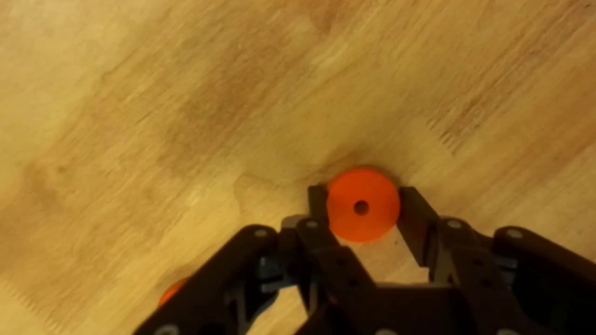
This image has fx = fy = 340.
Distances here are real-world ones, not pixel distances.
- What's the straight distance from the spot at pixel (188, 40) over to the spot at pixel (263, 63)?
- 1.5 in or so.
- How far into the scene is the spot at pixel (573, 88), counting from the camera?
- The camera is 6.4 in from the spot at pixel (573, 88).
- Checking: how far is the spot at pixel (252, 36) from my camera right now?
- 6.4 in.
- Can you measure the spot at pixel (548, 222) to the spot at pixel (392, 50)?
- Estimated: 4.6 in.
- Report the depth value at the spot at pixel (263, 63).
- 6.5 in, roughly.
